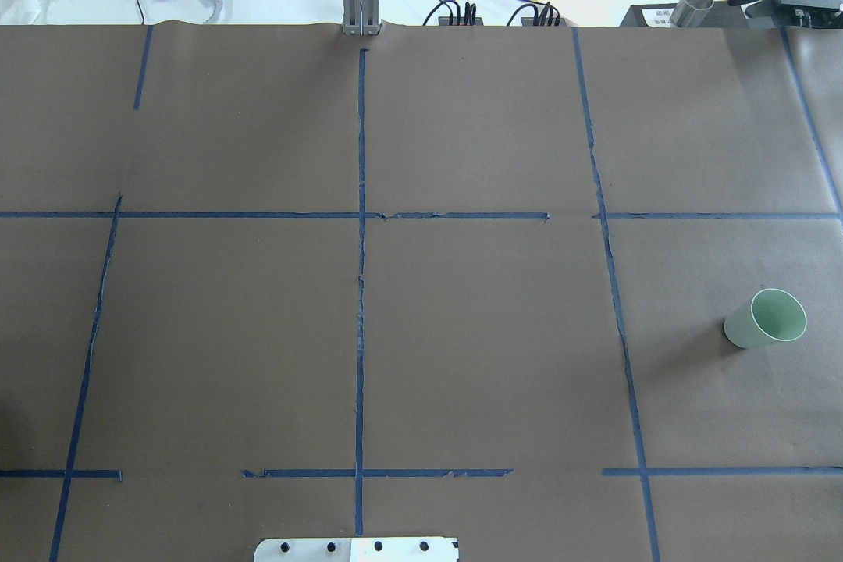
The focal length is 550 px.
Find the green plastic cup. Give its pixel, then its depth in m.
(740, 329), 0.790 m
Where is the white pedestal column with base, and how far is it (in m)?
(315, 549), 0.710 m
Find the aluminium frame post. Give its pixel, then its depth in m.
(360, 17), 0.990 m
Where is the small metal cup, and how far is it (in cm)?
(684, 15), 107.7 cm
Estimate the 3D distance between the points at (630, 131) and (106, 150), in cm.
91.2
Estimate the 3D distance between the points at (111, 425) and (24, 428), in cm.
11.9
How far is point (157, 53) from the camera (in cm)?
100.5
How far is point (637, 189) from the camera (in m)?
0.926
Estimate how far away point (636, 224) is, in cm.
89.5
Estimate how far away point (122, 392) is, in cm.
79.2
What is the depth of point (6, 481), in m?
0.742
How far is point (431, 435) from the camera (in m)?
0.775
